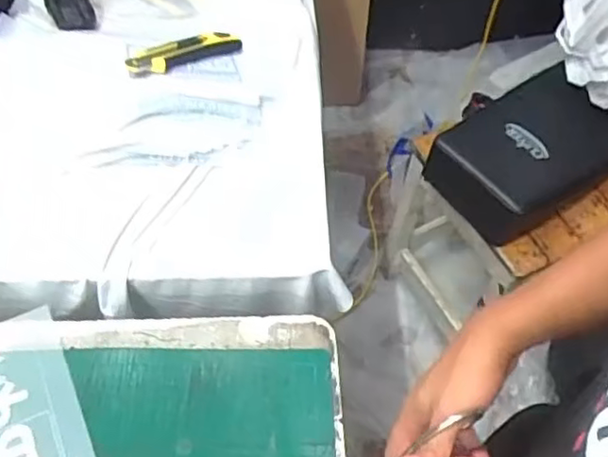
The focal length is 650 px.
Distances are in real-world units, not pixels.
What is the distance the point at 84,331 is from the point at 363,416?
82.7 cm

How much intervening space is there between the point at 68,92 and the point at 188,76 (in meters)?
0.13

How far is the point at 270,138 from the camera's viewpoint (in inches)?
29.11

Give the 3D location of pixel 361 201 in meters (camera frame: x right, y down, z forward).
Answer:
(0.147, -0.069, 1.668)

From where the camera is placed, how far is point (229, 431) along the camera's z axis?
564mm

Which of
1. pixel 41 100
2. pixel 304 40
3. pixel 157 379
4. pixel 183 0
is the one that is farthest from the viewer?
pixel 183 0

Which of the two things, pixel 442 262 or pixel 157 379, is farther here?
pixel 442 262

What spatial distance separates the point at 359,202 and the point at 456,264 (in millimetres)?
295

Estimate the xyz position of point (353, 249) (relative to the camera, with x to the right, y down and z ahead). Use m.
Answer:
(0.124, 0.053, 1.616)

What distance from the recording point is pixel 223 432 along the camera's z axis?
56.3 cm

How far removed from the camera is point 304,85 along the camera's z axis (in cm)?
77.7

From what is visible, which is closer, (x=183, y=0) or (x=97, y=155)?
(x=97, y=155)

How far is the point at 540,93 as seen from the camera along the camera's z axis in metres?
1.11

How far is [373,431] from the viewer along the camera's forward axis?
1306 millimetres

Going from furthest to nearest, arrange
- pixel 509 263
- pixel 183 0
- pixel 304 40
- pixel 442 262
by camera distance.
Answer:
pixel 442 262, pixel 509 263, pixel 183 0, pixel 304 40

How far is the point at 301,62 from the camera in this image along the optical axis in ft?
2.62

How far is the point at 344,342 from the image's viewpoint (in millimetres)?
1390

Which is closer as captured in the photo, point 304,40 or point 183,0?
point 304,40

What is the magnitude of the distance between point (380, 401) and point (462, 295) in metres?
0.29

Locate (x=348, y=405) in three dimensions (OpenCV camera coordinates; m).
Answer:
(0.092, 0.362, 1.322)

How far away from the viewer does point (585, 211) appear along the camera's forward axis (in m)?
1.12

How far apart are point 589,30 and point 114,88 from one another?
2.406ft

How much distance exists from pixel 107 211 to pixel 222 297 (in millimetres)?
160
